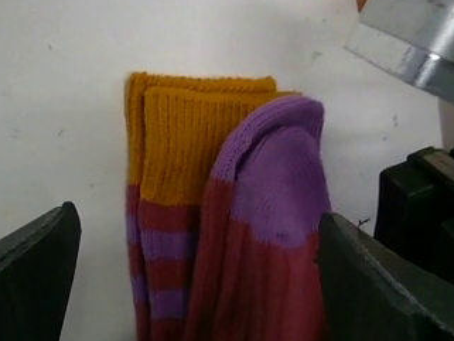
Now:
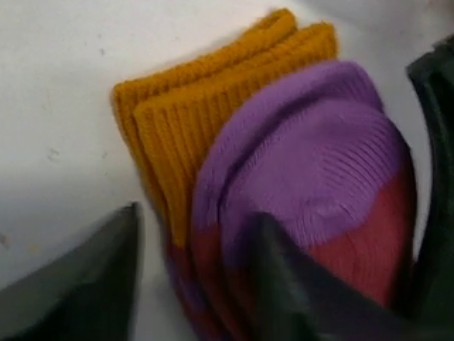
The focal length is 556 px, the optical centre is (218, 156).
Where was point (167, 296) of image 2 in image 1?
[127, 250]
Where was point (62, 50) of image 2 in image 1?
[16, 47]
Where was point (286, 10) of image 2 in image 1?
moved
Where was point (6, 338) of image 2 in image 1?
on the gripper
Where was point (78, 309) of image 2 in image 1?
on the gripper
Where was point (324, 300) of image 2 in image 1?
on the gripper
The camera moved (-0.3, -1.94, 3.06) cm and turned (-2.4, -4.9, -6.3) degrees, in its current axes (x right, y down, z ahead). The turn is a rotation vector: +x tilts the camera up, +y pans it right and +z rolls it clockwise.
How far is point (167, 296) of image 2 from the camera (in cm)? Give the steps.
Same point in image 1: (127, 250)
Lens distortion: small
With the camera's turn undone = (127, 250) rotated by (2.4, 4.9, 6.3) degrees = (167, 218)
Shift in y = 218 − 296 = -78 px
Pixels from centre = 218 − 156 = 62 px
Depth = (focal length × move down − pixels from centre × move ahead) ÷ shift = (556 × (-1.94) − 62 × 3.06) ÷ (-78) = (-1078.64 − 189.72) ÷ (-78) = -1268.36 ÷ (-78) = 16.3 cm
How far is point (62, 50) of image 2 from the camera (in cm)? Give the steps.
Same point in image 1: (16, 47)
Lens distortion: small
With the camera's turn undone = (16, 47) rotated by (2.4, 4.9, 6.3) degrees = (81, 7)
Shift in y = 7 − 50 = -43 px
Pixels from centre = 7 − 156 = -149 px
Depth = (focal length × move down − pixels from centre × move ahead) ÷ shift = (556 × (-1.94) − (-149) × 3.06) ÷ (-43) = (-1078.64 − (-455.94)) ÷ (-43) = -622.7 ÷ (-43) = 14.5 cm
